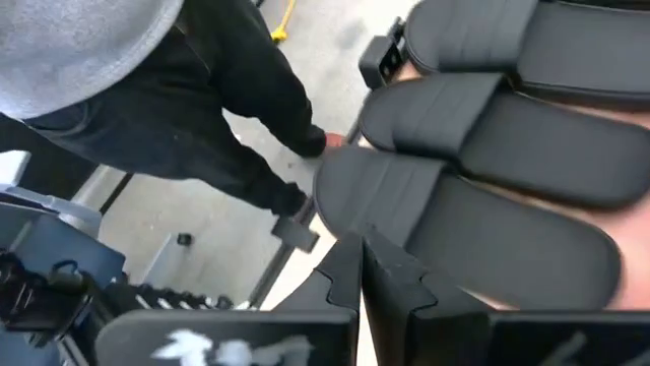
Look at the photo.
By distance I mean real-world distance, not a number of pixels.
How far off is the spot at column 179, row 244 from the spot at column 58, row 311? roughly 45.5 inches
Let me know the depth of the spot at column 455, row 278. roughly 10.0 inches
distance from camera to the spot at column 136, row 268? roughly 60.8 inches
